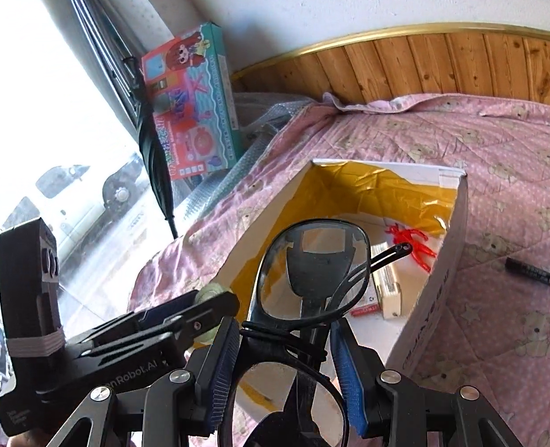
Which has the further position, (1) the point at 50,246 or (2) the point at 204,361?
(1) the point at 50,246

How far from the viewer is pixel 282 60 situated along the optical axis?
2.470 ft

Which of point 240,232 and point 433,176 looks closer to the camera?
point 433,176

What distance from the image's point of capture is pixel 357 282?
0.12 metres

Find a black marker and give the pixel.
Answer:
(548,279)

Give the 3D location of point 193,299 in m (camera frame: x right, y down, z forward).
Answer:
(-0.067, 0.062, 0.212)

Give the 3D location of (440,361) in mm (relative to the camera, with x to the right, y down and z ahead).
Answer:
(174, 140, 221)

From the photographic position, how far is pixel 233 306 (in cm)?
17.7

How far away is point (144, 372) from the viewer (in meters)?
0.10

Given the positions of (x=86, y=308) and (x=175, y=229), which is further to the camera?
(x=86, y=308)

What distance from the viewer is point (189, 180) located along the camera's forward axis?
876 millimetres

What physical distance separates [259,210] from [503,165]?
48.7 centimetres

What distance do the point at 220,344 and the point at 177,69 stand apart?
2.890ft

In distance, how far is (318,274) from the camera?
125 millimetres

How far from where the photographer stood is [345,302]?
0.362 ft

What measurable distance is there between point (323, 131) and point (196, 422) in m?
0.71

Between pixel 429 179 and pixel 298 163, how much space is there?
1.281 ft

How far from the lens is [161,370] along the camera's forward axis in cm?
10.8
